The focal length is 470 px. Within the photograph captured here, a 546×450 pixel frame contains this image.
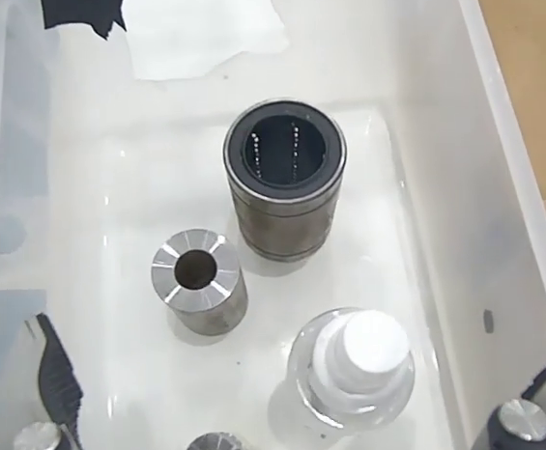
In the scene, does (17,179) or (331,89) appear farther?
(331,89)

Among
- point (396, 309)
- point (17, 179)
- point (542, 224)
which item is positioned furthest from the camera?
point (396, 309)

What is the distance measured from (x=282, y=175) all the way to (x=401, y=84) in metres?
0.088

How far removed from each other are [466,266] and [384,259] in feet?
0.179

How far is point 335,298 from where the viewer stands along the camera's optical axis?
0.795 feet

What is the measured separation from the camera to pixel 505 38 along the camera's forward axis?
0.304 meters

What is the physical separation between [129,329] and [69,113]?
130 mm

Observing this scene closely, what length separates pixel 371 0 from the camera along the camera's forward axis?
226 millimetres

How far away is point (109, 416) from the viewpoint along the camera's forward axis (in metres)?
0.223

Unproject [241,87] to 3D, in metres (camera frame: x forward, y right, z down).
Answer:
(0.269, -0.019, -0.075)

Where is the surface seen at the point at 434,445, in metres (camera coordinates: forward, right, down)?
(0.209, 0.078, 0.108)

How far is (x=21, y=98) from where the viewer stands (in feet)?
0.664

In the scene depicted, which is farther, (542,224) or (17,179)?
(17,179)

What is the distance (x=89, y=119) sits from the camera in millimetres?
283

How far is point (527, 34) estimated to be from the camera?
0.305m

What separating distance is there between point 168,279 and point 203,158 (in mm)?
102

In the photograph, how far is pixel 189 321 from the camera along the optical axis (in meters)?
0.206

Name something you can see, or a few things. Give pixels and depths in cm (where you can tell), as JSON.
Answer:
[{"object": "black bearing", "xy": [284, 179]}, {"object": "steel bushing", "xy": [198, 281], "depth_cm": 20.9}, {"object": "capped bottle", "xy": [355, 372]}, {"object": "clear bin", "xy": [445, 89]}]
